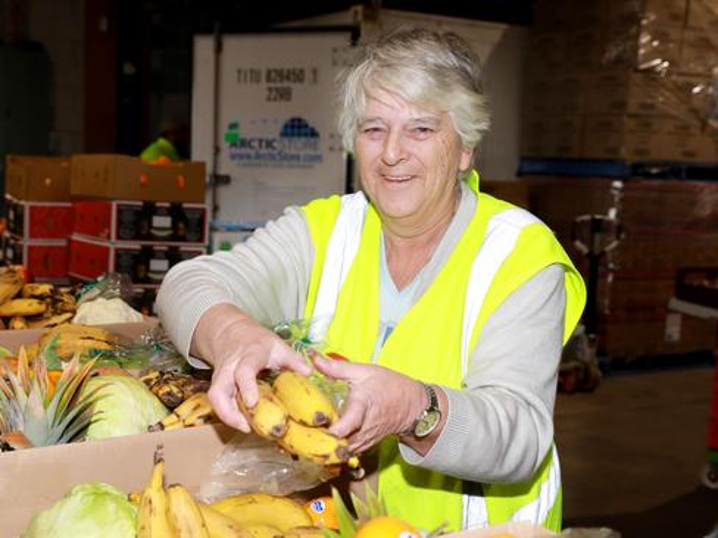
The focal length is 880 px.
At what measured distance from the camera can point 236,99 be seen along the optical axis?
6701 millimetres

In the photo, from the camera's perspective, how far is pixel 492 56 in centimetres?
742

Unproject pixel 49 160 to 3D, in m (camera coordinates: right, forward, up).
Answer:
(-2.10, 5.93, 0.73)

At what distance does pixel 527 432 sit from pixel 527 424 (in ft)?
0.04

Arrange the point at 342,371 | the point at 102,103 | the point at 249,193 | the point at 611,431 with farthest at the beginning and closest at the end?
1. the point at 102,103
2. the point at 249,193
3. the point at 611,431
4. the point at 342,371

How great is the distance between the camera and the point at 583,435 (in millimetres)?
5442

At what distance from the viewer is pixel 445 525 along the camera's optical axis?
1.16 m

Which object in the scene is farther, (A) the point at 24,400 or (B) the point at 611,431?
(B) the point at 611,431

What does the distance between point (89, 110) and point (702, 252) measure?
633 cm

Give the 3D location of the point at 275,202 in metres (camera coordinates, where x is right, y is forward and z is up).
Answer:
(-0.63, 6.69, 0.51)

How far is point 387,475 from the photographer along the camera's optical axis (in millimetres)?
1617

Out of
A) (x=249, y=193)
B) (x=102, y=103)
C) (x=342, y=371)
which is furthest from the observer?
(x=102, y=103)

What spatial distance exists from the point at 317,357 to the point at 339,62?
5.45m

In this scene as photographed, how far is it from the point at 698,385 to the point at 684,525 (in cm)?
293

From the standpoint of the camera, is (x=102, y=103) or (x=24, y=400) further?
(x=102, y=103)

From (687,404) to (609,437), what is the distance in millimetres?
1174

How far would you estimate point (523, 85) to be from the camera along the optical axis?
764 cm

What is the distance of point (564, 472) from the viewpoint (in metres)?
4.77

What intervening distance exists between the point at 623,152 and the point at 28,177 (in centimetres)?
429

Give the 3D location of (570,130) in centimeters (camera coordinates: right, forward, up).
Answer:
(169, 710, 111)

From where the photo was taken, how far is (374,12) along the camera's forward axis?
6.52 metres

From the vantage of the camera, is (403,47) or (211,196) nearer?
(403,47)

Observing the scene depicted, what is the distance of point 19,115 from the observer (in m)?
8.96
